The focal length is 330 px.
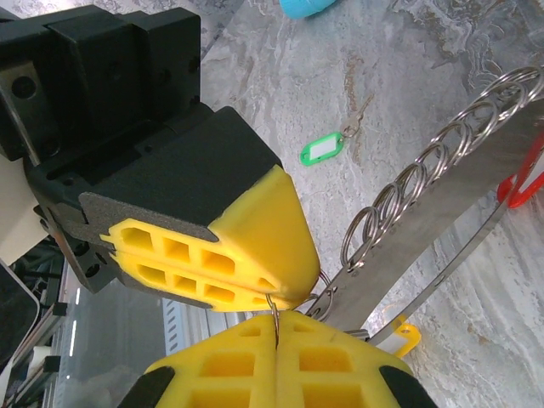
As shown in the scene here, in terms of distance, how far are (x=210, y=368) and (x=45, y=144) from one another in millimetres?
82

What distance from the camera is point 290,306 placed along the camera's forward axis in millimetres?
104

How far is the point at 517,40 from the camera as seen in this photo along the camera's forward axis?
209 mm

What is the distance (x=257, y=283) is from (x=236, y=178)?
0.104 feet

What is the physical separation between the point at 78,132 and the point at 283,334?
0.09 meters

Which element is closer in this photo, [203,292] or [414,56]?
[203,292]

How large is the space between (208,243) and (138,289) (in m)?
0.05

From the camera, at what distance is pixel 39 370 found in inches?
27.38

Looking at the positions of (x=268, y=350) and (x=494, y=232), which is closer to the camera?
(x=268, y=350)

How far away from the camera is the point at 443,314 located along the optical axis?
192mm

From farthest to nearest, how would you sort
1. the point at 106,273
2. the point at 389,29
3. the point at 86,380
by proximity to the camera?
the point at 86,380 → the point at 389,29 → the point at 106,273

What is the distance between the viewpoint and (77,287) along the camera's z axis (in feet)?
2.36

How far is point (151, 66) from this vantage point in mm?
105

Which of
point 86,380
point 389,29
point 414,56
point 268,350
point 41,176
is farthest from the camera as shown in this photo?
point 86,380

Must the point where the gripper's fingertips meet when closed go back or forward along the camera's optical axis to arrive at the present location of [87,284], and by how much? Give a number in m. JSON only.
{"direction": "forward", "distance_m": 0.043}

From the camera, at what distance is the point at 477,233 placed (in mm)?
192

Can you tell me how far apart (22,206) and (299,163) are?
0.780 ft

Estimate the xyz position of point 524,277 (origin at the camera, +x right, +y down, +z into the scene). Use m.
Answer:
(0.130, 0.038, 0.170)

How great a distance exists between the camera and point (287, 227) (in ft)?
0.33

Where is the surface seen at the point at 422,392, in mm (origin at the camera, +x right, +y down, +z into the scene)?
(25, 32, 55)

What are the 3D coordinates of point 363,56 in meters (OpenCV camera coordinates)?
(0.083, -0.136, 0.303)

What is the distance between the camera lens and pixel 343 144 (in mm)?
287

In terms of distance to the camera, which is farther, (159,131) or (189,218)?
(159,131)

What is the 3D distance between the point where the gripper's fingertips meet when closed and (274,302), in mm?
12

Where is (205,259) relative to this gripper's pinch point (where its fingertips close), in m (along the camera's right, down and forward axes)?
(-0.021, -0.019, 0.006)

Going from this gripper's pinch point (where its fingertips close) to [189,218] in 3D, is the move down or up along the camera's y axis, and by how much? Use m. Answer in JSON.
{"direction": "up", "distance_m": 0.032}

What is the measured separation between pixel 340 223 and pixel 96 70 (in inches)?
8.16
